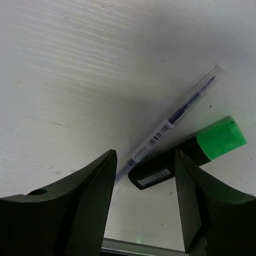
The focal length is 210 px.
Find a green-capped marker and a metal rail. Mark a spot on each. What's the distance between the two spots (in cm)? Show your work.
Green-capped marker: at (197, 152), depth ≈ 16.9 cm
Metal rail: at (138, 246), depth ≈ 27.6 cm
Gap in the image plane ≈ 14.7 cm
Depth gap = 27.6 - 16.9 = 10.7 cm
Distance = √(gap in the image plane² + depth gap²) = √(14.7² + 10.7²) = 18.2 cm
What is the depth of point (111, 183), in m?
0.131
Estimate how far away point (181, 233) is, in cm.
25.8
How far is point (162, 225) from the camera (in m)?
0.249
